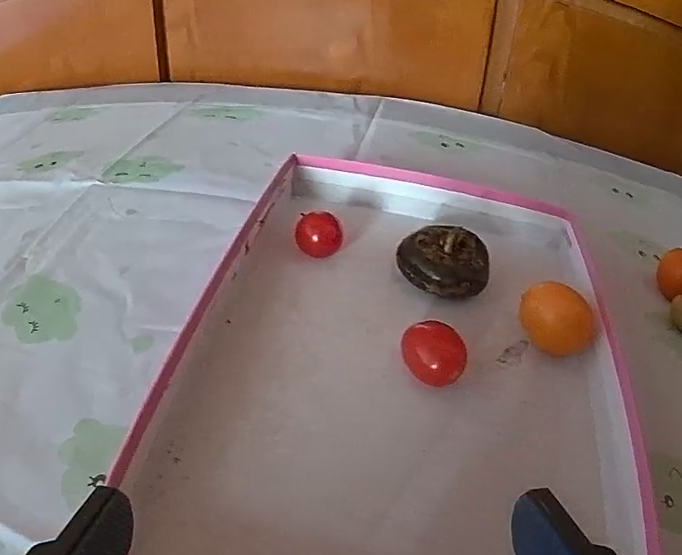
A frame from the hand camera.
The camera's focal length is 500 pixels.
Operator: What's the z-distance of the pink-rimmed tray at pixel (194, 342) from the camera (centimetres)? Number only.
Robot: 19.7
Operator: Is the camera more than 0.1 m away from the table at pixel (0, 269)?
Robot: yep
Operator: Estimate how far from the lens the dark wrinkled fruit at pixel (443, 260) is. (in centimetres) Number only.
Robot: 25.1
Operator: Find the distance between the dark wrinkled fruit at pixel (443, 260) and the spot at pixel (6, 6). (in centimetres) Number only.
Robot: 68.5
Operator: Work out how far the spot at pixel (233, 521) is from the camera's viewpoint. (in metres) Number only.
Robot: 0.159
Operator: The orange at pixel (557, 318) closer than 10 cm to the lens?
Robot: nope
